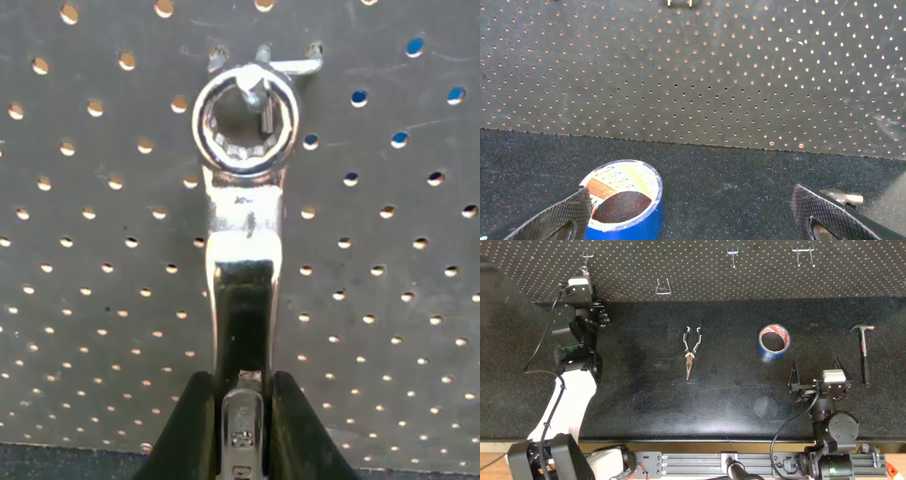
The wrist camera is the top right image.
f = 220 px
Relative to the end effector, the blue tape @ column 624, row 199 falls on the left.
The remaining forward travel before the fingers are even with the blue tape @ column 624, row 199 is 12.0 centimeters.
